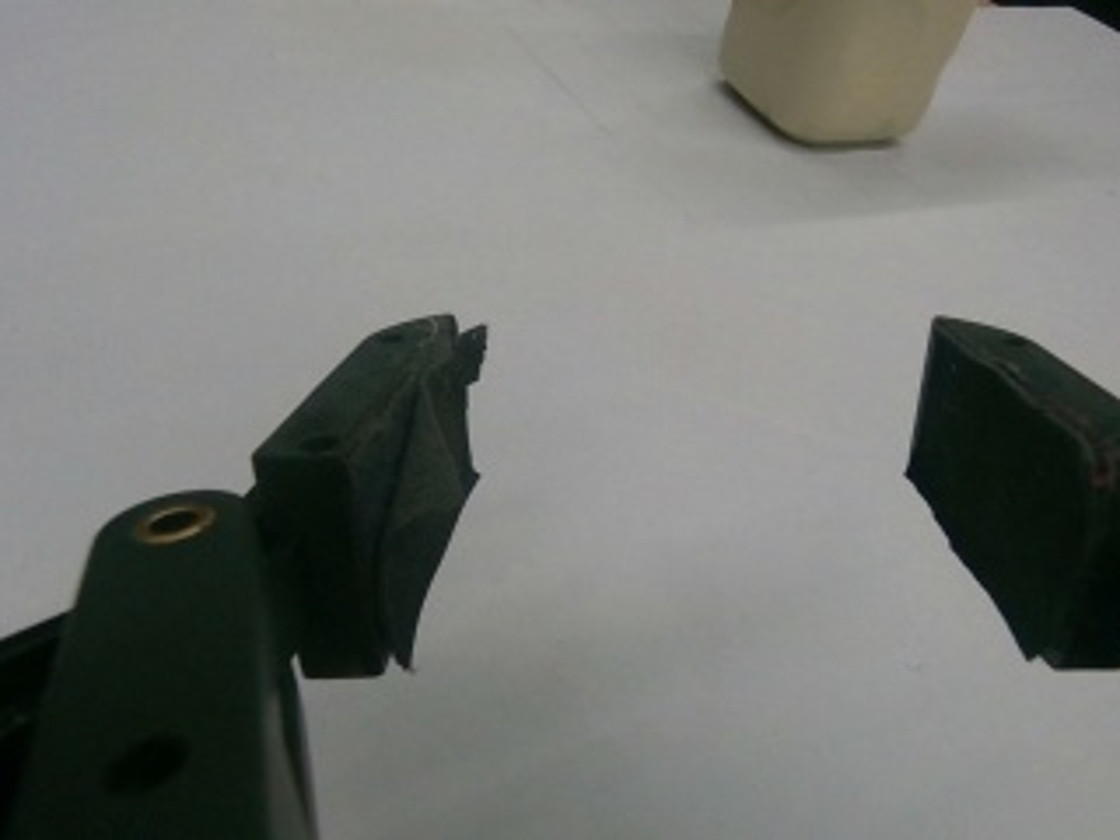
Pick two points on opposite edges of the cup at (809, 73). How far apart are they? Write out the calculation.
Real span ≈ 9.6 cm
Edges: (722, 73), (943, 73)
Span in the image = 943 - 722 = 221 px
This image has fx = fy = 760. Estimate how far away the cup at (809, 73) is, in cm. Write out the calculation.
Depth = focal length · real span / span in the image = 760 · 9.6 / 221 = 33.0 cm
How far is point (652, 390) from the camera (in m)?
0.204
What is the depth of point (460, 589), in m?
0.151
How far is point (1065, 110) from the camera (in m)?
0.449
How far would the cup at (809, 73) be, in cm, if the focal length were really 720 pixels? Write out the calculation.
Depth = focal length · real span / span in the image = 720 · 9.6 / 221 = 31.3 cm
